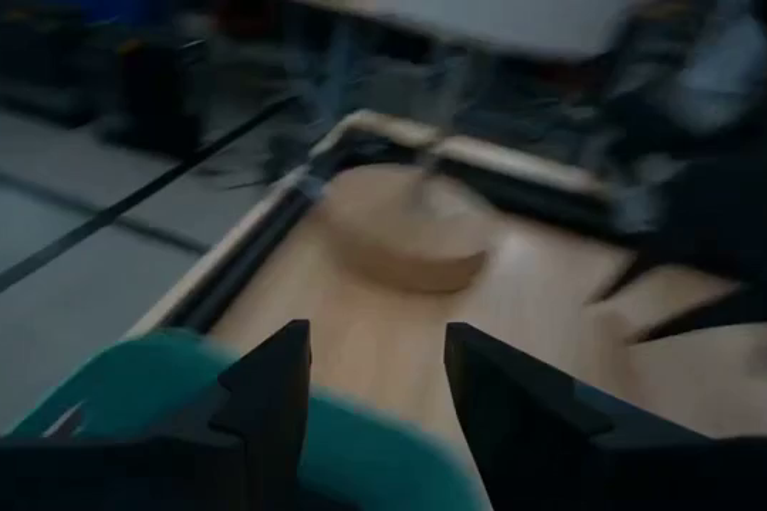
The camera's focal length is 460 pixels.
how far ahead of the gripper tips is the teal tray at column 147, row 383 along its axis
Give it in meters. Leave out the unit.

0.068

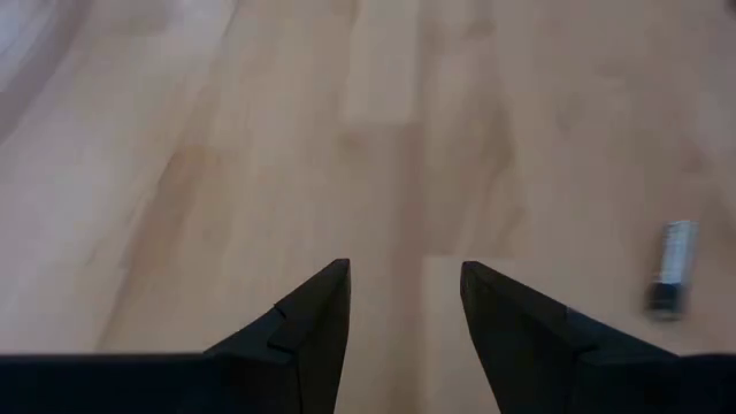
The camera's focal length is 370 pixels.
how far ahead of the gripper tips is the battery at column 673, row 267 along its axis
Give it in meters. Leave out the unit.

0.041

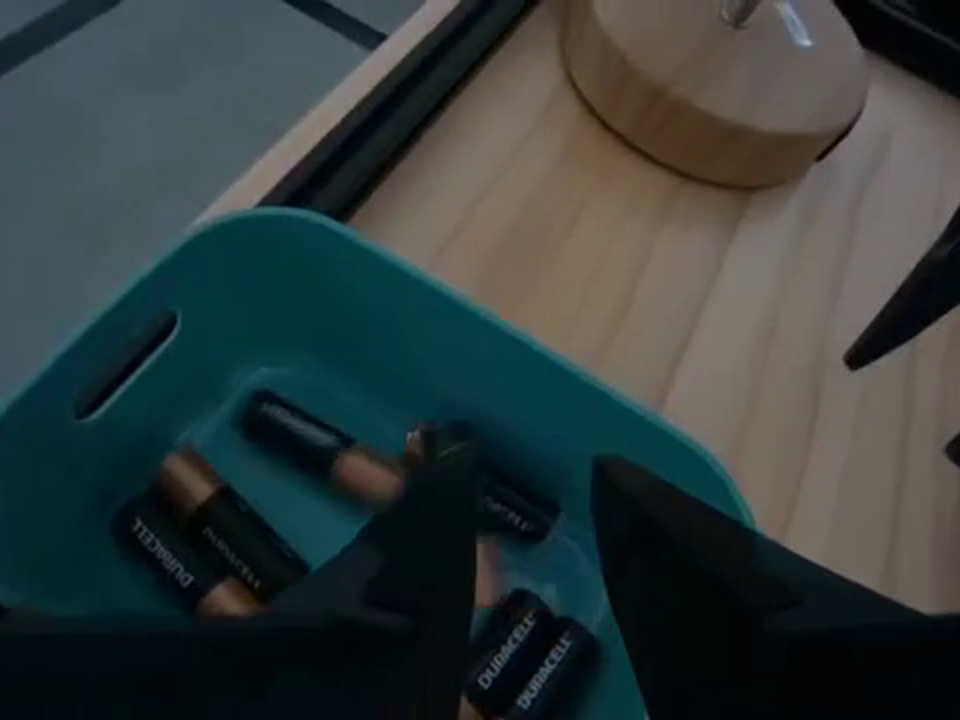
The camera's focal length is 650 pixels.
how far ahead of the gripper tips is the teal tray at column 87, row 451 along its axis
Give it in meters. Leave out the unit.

0.033

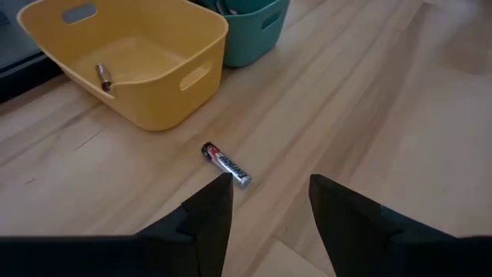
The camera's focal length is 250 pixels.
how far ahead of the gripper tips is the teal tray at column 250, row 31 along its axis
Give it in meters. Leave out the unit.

0.140

